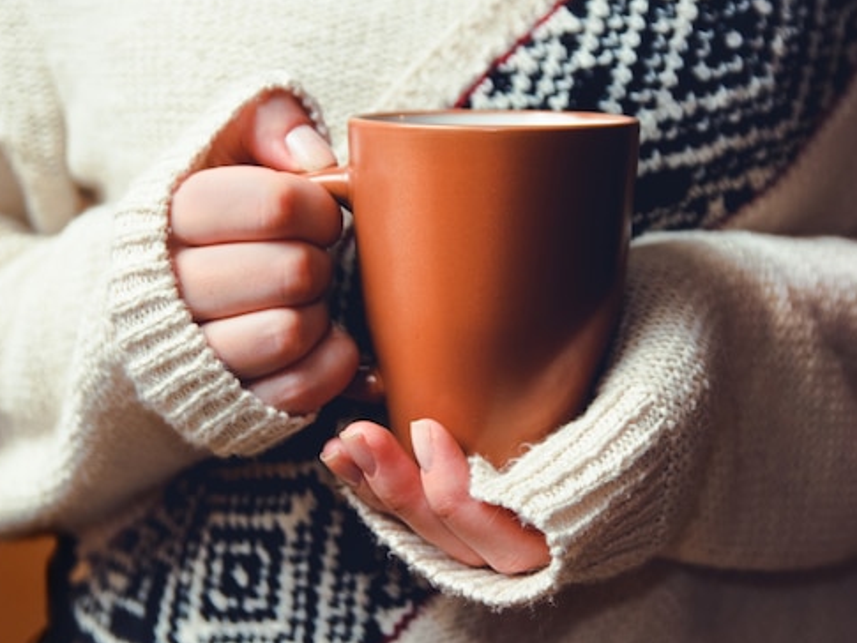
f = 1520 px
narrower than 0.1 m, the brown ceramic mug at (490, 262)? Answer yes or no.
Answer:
Yes.
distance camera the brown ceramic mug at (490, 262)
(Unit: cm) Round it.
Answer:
The camera is 46 cm from the brown ceramic mug at (490, 262).
